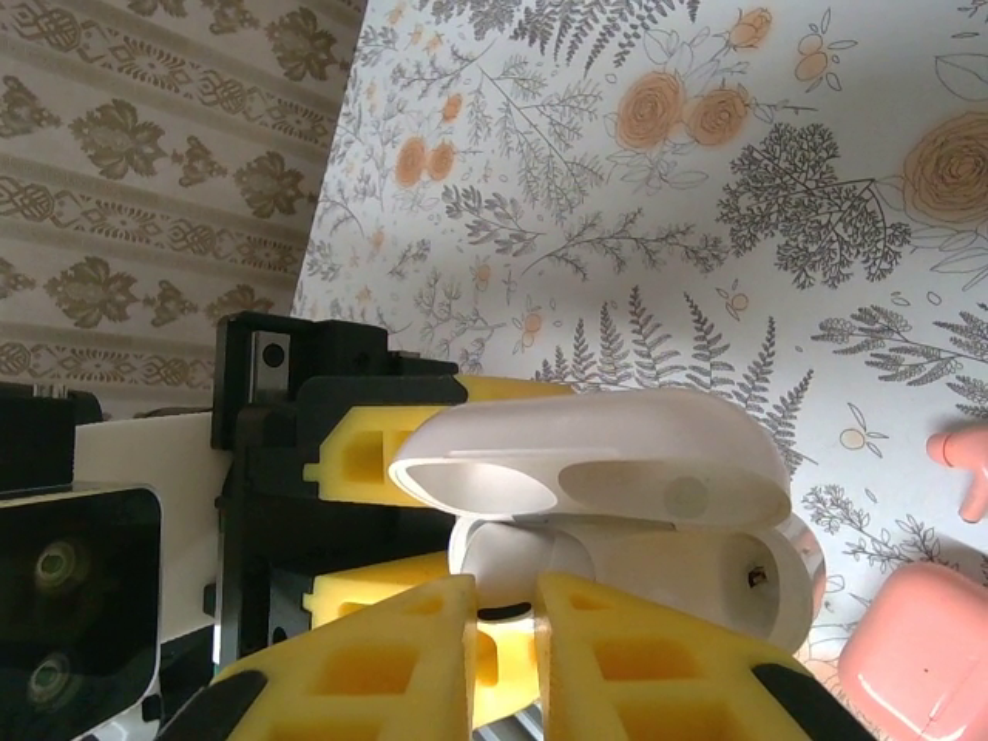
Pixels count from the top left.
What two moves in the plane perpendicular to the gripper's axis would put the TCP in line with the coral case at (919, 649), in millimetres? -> Move 135 millimetres right and 91 millimetres down.
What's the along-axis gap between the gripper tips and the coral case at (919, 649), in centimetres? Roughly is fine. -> Estimated 7 centimetres.
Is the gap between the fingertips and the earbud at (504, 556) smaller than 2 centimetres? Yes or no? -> yes
